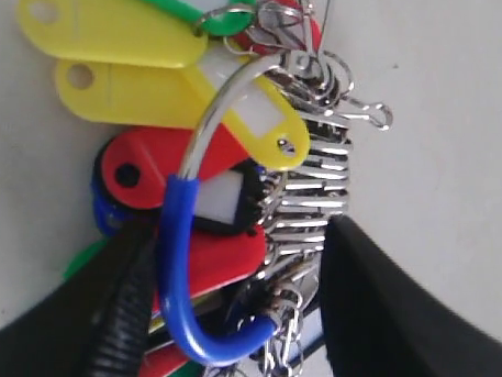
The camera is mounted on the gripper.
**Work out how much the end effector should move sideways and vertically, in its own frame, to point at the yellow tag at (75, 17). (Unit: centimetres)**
left: 3.8 centimeters / up: 4.9 centimeters

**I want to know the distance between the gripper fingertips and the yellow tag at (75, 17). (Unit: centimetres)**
6.5 centimeters

